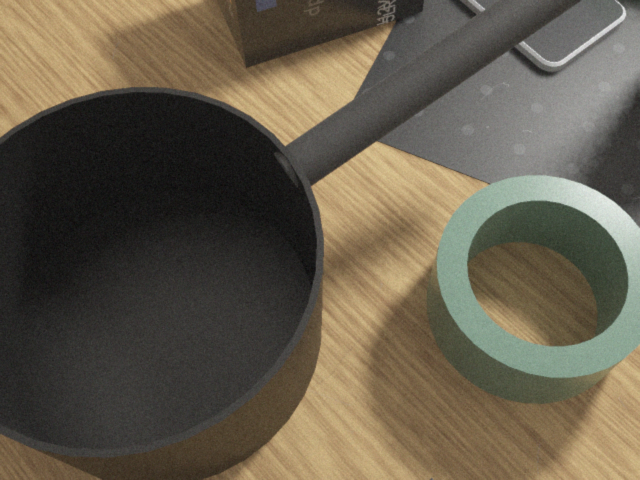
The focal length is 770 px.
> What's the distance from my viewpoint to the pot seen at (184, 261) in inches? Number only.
16.5
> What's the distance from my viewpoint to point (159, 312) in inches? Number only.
16.0
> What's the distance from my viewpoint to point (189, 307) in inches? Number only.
16.1
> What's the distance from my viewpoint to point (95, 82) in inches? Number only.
18.9
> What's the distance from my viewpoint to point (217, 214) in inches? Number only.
17.0
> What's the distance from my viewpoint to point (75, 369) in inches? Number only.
15.5
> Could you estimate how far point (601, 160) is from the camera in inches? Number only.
17.6
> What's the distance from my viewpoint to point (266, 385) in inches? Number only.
11.8
